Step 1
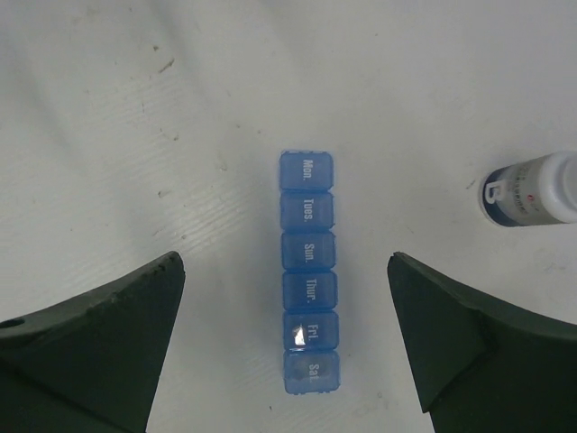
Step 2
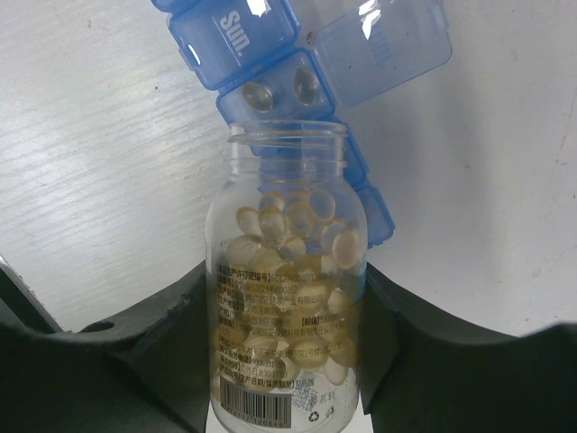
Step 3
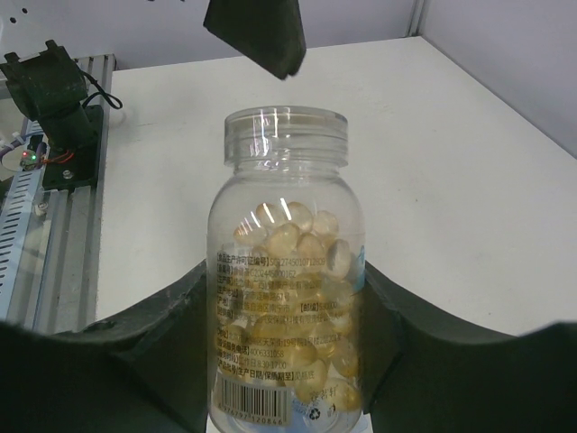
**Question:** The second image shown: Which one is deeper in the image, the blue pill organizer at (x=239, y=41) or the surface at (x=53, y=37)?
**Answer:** the surface at (x=53, y=37)

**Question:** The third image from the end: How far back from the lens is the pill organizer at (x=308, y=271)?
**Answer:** about 25.0 centimetres

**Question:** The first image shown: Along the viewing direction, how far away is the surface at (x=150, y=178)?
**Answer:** about 26.0 centimetres

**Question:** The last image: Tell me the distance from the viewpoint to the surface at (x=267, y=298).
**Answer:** about 9.1 centimetres

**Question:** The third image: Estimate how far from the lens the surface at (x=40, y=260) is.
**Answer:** about 40.5 centimetres

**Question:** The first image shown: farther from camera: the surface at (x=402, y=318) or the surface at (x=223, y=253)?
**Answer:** the surface at (x=223, y=253)

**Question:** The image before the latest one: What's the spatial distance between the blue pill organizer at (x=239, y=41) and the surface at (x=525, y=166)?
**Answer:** about 13.5 centimetres

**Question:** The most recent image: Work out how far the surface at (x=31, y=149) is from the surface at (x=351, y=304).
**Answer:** about 61.7 centimetres

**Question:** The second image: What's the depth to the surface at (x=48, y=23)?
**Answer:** about 13.6 centimetres

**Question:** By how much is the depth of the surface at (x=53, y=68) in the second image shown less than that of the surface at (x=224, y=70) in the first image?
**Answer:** 13.1 centimetres

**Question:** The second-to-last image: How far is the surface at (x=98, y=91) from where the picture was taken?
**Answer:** about 14.6 centimetres

